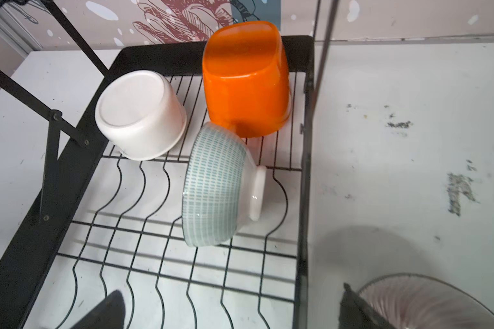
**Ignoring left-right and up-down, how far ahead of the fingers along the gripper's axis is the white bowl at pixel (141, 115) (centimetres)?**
approximately 19.6 centimetres

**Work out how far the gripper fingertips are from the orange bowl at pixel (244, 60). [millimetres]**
approximately 206 millimetres

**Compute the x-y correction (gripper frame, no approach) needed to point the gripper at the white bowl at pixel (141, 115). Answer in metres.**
left 0.104 metres, up 0.034 metres

